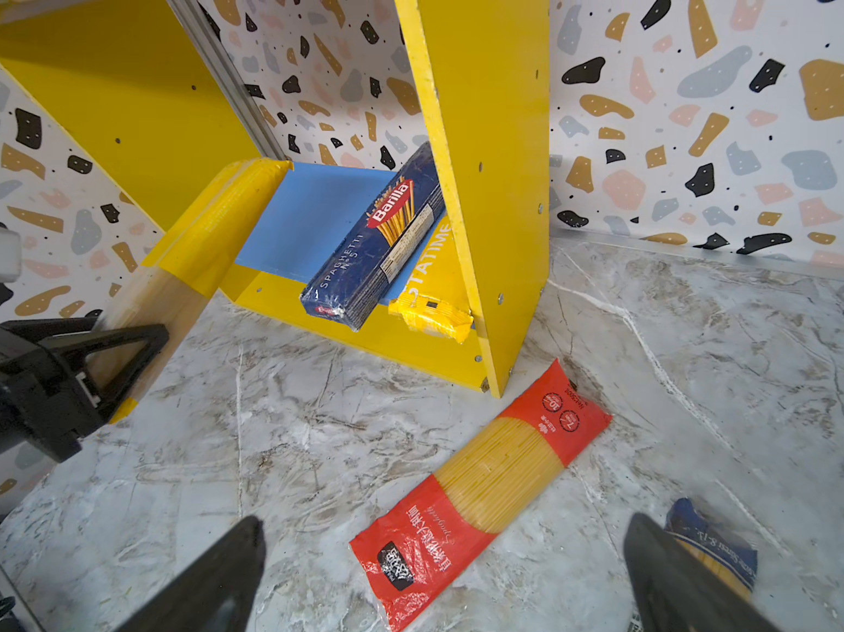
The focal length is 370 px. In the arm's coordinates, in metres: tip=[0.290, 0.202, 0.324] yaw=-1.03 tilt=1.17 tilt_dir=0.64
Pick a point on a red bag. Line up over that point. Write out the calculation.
Red bag: pixel (485, 487)
Going straight down, the gripper lands at: (525, 614)
Offset right in the image ≈ -0.024 m
Offset up in the image ≈ 0.096 m
Image right, in the arm's axes = (cos(yaw), sin(yaw)) = (cos(-1.03), sin(-1.03)) = (0.515, -0.857)
Image up, in the arm's axes = (-sin(yaw), cos(yaw)) = (0.857, 0.515)
Move = offset right × image right + offset up × image up = -0.024 × (0.515, -0.857) + 0.096 × (0.857, 0.515) = (0.070, 0.070) m
New position = tip + move = (0.290, 0.202) + (0.070, 0.070) = (0.360, 0.272) m
Length of the move = √(0.070² + 0.070²) = 0.099 m
Lined up to begin with (within 0.02 m)? 0.099 ≥ 0.02, so no
